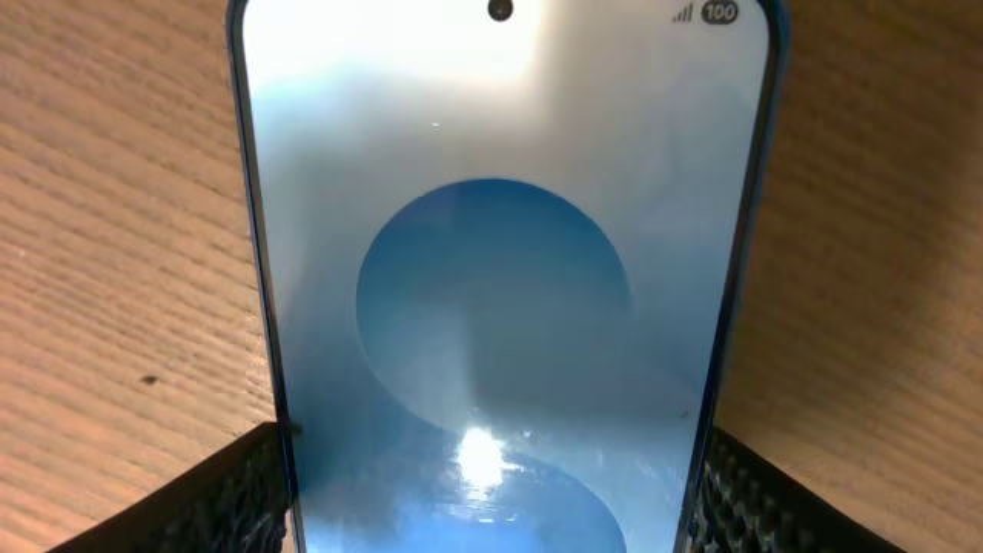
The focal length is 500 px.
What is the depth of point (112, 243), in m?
0.088
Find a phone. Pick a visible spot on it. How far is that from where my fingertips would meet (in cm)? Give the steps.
Where the fingertips would meet: pixel (490, 453), depth ~ 9.5 cm
Phone: pixel (503, 146), depth ~ 7.2 cm
Forward = object depth - fingertip depth = 7.2 - 9.5 = -2.3 cm
Right of the fingertips ~ 0.2 cm
Down from the fingertips ~ -5.3 cm
Distance = sqrt(forward**2 + right**2 + down**2) = sqrt((-2.3)**2 + 0.2**2 + (-5.3)**2) = 5.8 cm
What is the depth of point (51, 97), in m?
0.080
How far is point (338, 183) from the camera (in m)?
0.075
